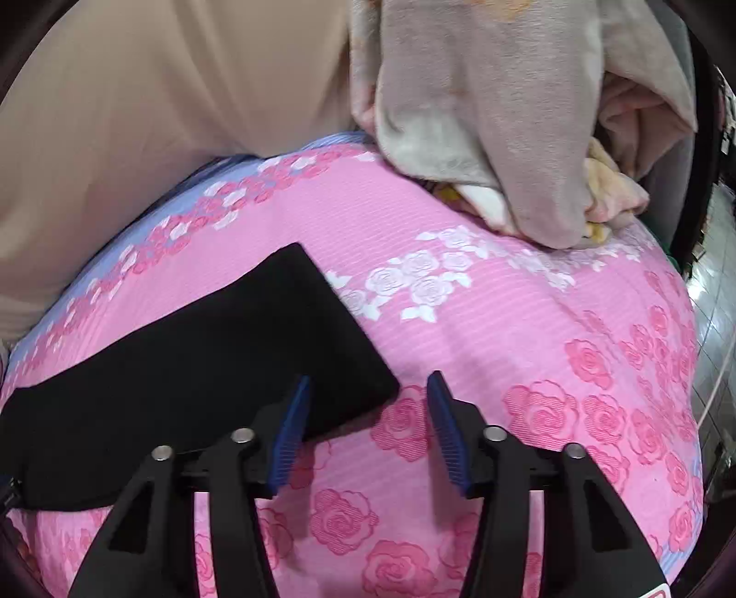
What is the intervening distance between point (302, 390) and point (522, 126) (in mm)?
262

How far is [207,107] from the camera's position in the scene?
0.28 meters

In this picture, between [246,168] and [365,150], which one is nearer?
[365,150]

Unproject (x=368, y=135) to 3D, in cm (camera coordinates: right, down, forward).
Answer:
(-0.2, -26.7, 37.8)

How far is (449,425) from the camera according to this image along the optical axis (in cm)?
8.6

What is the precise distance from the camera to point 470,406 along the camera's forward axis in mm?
93

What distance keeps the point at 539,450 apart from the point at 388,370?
8.3 centimetres

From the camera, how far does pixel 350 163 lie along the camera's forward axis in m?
0.32

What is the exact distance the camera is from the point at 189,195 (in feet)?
1.25

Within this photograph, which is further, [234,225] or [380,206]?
[234,225]

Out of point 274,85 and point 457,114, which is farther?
point 274,85

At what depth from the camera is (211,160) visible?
0.38m

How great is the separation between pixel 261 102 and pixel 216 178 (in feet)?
0.50

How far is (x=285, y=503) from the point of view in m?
0.11

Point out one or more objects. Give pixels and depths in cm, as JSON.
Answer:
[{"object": "pink rose-print sheet", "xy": [529, 344], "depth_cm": 13.5}]

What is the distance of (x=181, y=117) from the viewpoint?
276mm

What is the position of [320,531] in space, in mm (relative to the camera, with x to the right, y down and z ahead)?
(-21, 98, 96)

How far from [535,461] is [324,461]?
0.09 m
